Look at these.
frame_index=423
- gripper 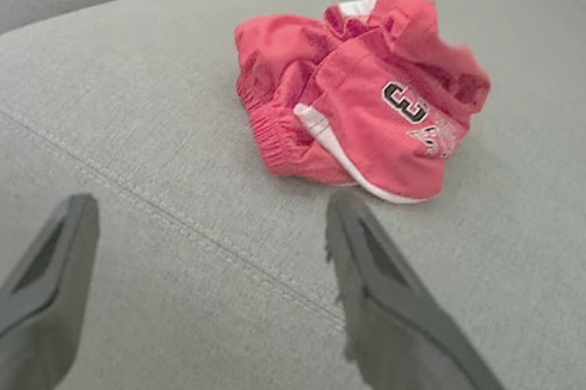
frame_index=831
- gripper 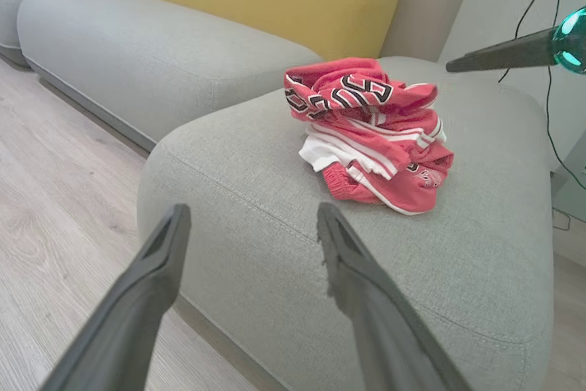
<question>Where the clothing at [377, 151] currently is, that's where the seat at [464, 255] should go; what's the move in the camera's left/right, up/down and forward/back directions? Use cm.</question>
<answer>8.9 cm to the left / 11.1 cm up / 1.4 cm forward</answer>
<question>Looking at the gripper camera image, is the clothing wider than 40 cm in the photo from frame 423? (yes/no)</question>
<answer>no</answer>
